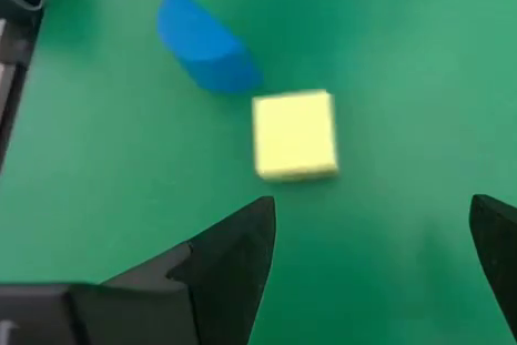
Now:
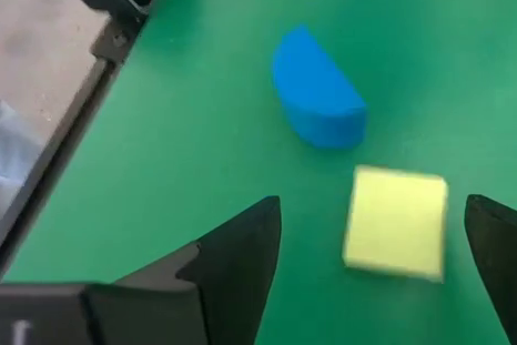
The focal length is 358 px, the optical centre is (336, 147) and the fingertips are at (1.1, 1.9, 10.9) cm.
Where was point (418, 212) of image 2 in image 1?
[310, 120]
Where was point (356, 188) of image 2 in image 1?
[256, 115]
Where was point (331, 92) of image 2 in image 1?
[211, 40]
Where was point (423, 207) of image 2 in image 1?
[313, 116]
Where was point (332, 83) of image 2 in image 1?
[212, 31]
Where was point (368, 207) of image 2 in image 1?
[269, 127]
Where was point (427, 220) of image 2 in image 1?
[318, 124]
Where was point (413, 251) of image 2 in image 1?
[310, 151]
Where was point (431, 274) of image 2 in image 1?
[326, 164]
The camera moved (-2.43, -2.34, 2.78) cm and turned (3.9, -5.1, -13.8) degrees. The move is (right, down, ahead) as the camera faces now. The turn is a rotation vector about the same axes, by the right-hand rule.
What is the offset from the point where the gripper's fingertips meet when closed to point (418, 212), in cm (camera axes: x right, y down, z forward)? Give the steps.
Match in image 1: (310, 120)
Lens distortion: small
With the camera's turn undone = (310, 120) rotated by (-3.9, 5.1, 13.8) degrees = (346, 143)
Parallax in x = 346 - 418 = -72 px
Pixels from centre = 346 - 336 = 10 px
Depth = (focal length * move right - pixels from centre * move ahead) / parallax = (358 * (-2.43) - 10 * 2.78) / (-72) = (-869.94 - 27.8) / (-72) = -897.74 / (-72) = 12.5 cm
Right of the camera = (x - centre x) * depth / focal length = (418 - 336) * 12.5 / 358 = 2.9 cm
Down from the camera = (y - centre y) * depth / focal length = (212 - 147) * 12.5 / 358 = 2.3 cm
From the fingertips = (right, down, depth) - fingertips = (2.9, 2.3, 12.5) - (1.1, 1.9, 10.9) = (1.8, 0.4, 1.6) cm
Is that point where the fingertips would close? maybe
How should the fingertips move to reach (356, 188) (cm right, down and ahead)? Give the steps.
Match in image 1: (256, 115)
Lens distortion: small
With the camera's turn undone = (256, 115) rotated by (-3.9, 5.1, 13.8) degrees = (296, 126)
Parallax in y = 126 - 188 = -62 px
Pixels from centre = 126 - 147 = -21 px
Depth = (focal length * move down - pixels from centre * move ahead) / parallax = (358 * (-2.34) - (-21) * 2.78) / (-62) = (-837.72 - (-58.38)) / (-62) = -779.34 / (-62) = 12.6 cm
Right of the camera = (x - centre x) * depth / focal length = (356 - 336) * 12.6 / 358 = 0.7 cm
Down from the camera = (y - centre y) * depth / focal length = (188 - 147) * 12.6 / 358 = 1.4 cm
From the fingertips = (right, down, depth) - fingertips = (0.7, 1.4, 12.6) - (1.1, 1.9, 10.9) = (-0.4, -0.5, 1.7) cm
Is that point where the fingertips would close? no
